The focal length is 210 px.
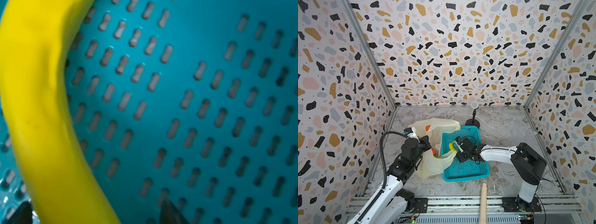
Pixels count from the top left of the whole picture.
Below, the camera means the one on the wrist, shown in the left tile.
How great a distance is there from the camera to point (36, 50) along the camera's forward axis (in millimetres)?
69

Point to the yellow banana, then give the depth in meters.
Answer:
(41, 89), 0.070 meters

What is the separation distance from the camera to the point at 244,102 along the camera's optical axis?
0.117 meters

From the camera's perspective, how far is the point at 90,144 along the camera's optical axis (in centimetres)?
10.4

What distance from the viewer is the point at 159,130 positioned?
11.0 cm

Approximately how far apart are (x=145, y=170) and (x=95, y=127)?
3.2 centimetres

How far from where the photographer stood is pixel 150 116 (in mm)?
109

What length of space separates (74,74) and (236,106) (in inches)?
3.23

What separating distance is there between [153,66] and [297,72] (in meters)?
0.069

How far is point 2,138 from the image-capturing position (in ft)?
0.312

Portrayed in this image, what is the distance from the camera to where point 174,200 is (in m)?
0.111

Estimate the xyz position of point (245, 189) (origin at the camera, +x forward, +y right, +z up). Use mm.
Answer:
(117, 43, -33)

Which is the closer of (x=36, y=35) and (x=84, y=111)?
(x=36, y=35)

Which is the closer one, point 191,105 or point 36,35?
point 36,35

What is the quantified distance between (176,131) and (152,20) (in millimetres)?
54

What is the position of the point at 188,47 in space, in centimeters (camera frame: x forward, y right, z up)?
(11.2, 1.9, 3.1)

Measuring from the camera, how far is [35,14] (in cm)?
7.0

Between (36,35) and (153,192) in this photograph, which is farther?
(153,192)
